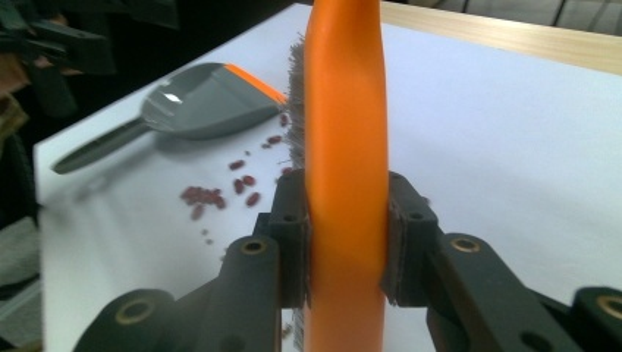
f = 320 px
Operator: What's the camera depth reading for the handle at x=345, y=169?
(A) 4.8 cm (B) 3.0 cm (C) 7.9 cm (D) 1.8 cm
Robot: (C) 7.9 cm
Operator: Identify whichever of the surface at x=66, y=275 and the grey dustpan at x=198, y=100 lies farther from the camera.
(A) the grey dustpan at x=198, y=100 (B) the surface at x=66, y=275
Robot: (A) the grey dustpan at x=198, y=100
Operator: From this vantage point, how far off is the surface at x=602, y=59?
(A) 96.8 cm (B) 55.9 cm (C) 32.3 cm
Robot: (C) 32.3 cm
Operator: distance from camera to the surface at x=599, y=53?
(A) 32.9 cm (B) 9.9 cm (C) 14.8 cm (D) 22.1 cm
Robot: (A) 32.9 cm
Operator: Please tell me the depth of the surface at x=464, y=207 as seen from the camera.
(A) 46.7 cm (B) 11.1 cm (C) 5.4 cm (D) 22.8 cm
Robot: (D) 22.8 cm
